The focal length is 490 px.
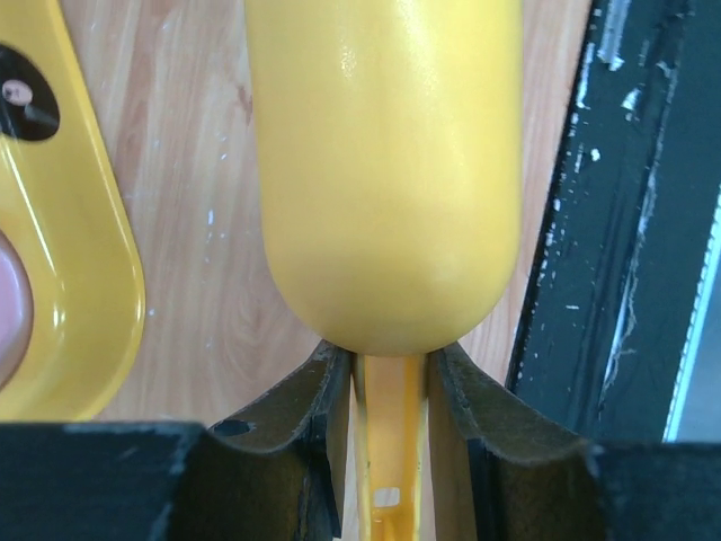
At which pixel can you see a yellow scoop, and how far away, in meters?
[390, 170], 0.086 meters

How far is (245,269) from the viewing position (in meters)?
0.32

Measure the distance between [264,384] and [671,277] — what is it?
292 mm

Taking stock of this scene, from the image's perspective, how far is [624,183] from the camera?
0.32 meters

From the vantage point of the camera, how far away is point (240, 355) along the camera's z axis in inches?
12.62

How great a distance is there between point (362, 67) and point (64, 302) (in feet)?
0.84

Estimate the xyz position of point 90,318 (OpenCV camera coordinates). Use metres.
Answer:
(-0.153, 0.027, 0.288)

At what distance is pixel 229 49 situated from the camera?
30.4 cm

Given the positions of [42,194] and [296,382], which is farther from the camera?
[42,194]

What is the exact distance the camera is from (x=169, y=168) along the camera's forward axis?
0.31 meters

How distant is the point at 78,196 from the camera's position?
286 millimetres

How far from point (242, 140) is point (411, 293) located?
0.812 ft

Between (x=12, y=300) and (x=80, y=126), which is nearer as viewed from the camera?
(x=12, y=300)

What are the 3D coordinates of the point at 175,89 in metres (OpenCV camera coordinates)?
(-0.112, -0.110, 0.305)

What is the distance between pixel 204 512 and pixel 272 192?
0.228 feet

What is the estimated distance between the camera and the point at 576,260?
0.33 m

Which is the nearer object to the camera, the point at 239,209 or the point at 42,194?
the point at 42,194

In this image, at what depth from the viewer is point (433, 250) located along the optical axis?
0.296 feet
